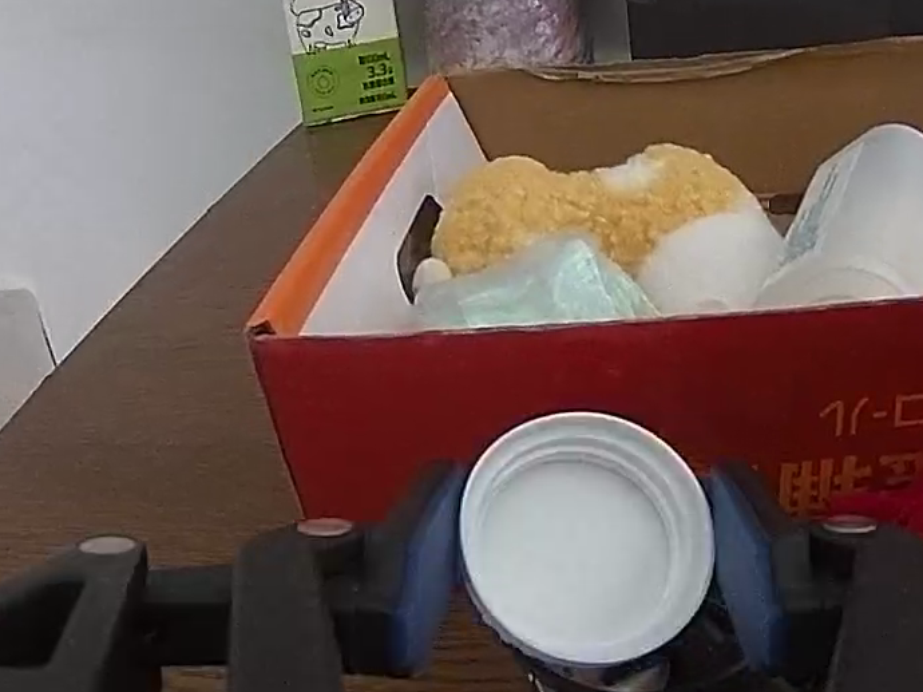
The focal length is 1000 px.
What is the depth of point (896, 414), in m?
0.200
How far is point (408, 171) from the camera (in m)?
0.331
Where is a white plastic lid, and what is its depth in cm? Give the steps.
Pixel: (586, 534)
Edges: (586, 412), (586, 668)
Size in pixels = 668 − 412 = 256 px
Real size ≈ 3.6 cm
Distance from the camera = focal length × real size ÷ size in pixels = 1000 × 3.6 ÷ 256 = 14.1 cm
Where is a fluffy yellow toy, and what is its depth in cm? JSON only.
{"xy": [668, 214], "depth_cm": 29.5}
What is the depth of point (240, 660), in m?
0.073
